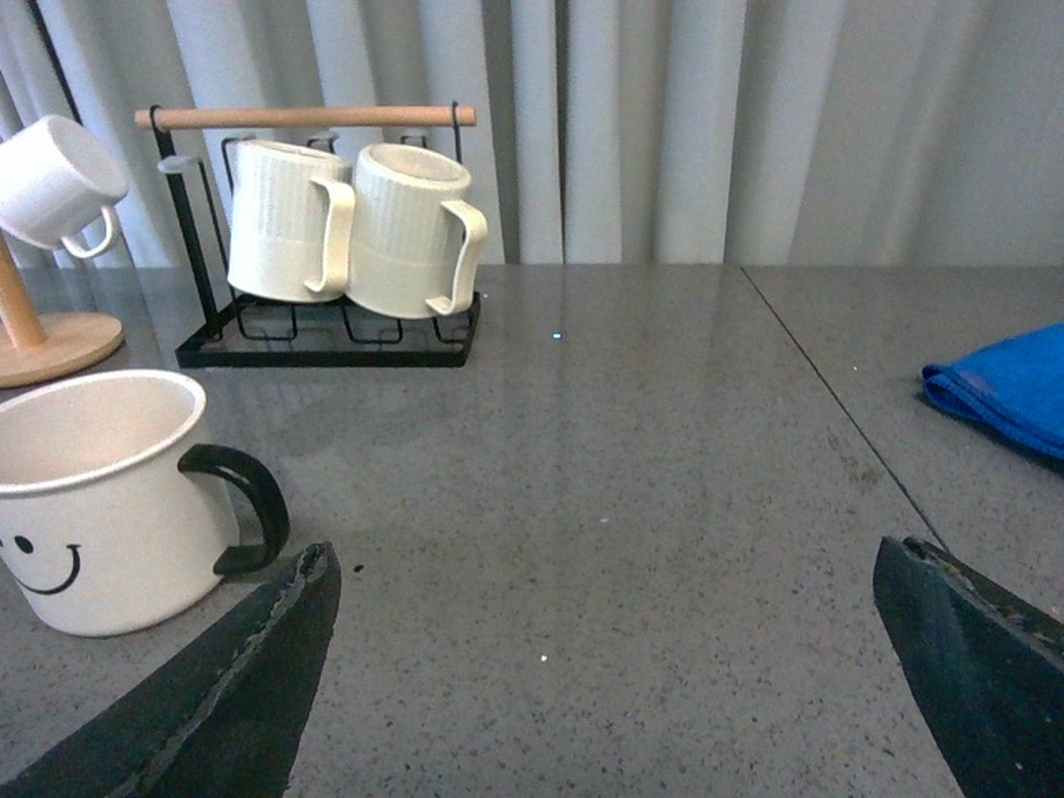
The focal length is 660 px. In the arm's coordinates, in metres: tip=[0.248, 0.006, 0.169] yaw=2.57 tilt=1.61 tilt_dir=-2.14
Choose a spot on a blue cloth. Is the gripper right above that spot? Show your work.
Blue cloth: at (1006, 388)
Going straight down, the gripper lands: below the image
Gap right in the image: about 0.279 m
Gap up in the image: about 0.284 m
Image right, in the arm's axes = (cos(yaw), sin(yaw)) = (cos(2.57), sin(2.57)) = (-0.841, 0.541)
Image up, in the arm's axes = (-sin(yaw), cos(yaw)) = (-0.541, -0.841)
Move = gap right * image right + gap up * image up = 0.279 * (-0.841, 0.541) + 0.284 * (-0.541, -0.841) = (-0.388, -0.088) m
New position = tip + move = (0.248, 0.006) + (-0.388, -0.088) = (-0.140, -0.082) m
Distance to move = sqrt((-0.388)^2 + (-0.088)^2) = 0.398 m
Lined up (within 0.02 m)? 0.398 >= 0.02, so no
